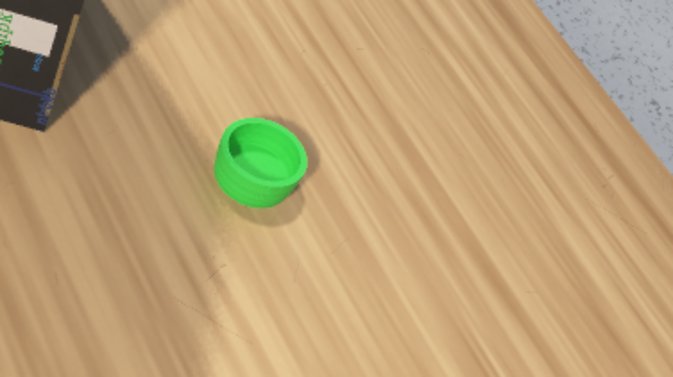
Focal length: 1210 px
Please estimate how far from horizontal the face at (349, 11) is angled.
Roughly 0°.
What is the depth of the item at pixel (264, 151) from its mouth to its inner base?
Roughly 1.1 cm.
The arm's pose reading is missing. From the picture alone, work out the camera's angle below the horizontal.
Roughly 44°.
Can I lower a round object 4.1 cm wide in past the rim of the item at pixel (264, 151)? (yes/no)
No.
